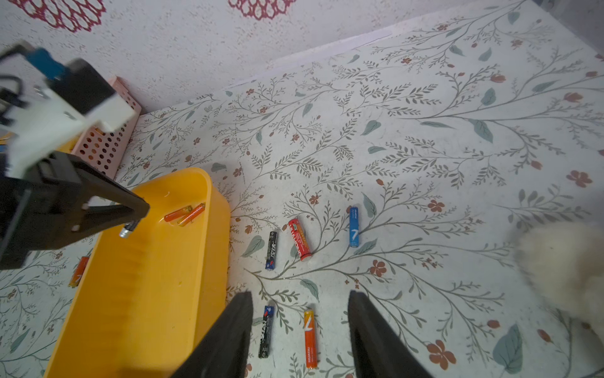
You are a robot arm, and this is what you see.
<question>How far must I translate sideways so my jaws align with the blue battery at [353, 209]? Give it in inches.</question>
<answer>2.4in right, more or less.</answer>
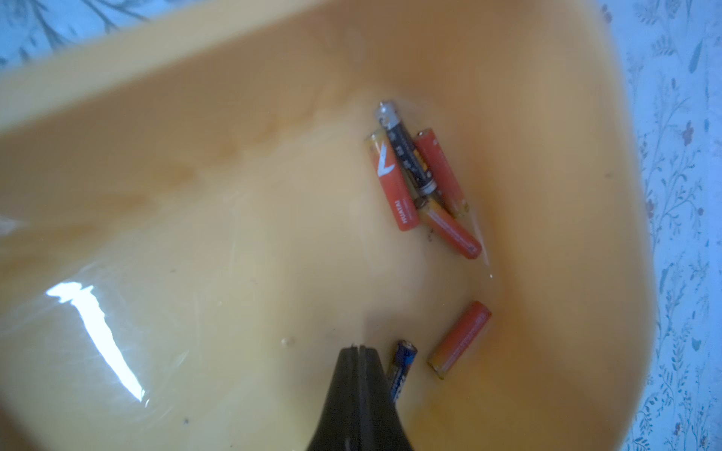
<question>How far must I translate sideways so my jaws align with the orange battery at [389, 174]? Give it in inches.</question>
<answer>0.5in right, more or less.</answer>
